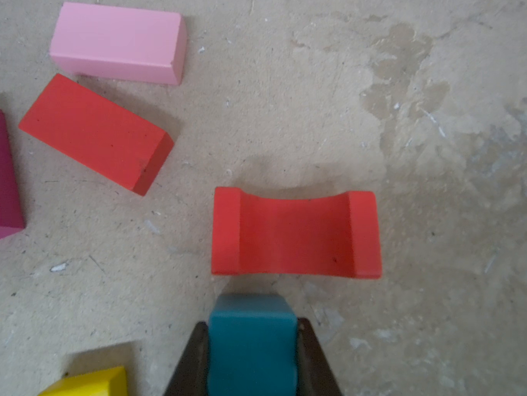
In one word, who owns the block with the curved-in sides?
Unknown
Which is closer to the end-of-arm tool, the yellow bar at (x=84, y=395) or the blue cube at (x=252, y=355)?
The blue cube.
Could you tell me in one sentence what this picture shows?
A gripper holds a teal block above a worn grey surface where pink, red, magenta and yellow blocks are lying.
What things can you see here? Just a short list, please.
Colored blocks, gripper fingers, grey surface
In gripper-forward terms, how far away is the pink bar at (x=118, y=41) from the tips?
8.1 cm.
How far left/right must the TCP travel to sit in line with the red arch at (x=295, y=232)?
2.1 cm right.
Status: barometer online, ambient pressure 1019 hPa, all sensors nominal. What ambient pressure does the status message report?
1019 hPa
